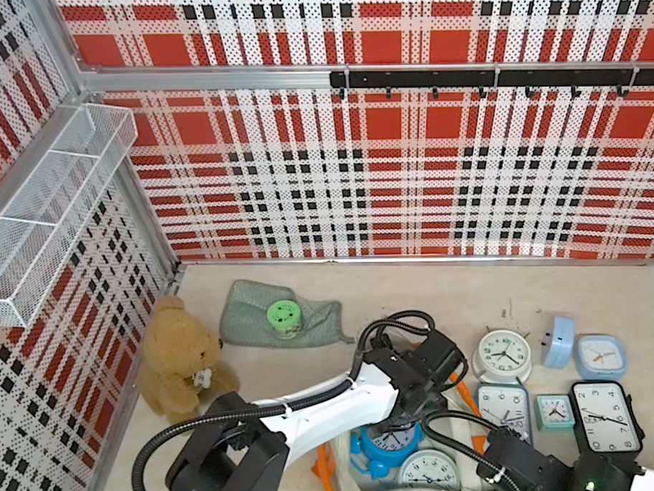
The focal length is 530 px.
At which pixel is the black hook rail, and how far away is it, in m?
(624, 78), 0.905 m
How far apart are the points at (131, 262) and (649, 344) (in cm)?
109.5
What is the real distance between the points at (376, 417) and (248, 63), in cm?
66.1
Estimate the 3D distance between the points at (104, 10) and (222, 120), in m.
0.238
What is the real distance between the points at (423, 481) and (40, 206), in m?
0.722
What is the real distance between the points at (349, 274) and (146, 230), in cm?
44.9
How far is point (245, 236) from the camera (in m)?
1.231
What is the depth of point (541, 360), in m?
1.034
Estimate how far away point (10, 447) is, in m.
0.768
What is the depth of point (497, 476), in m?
0.576
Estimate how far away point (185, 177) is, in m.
1.092
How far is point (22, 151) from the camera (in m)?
0.795
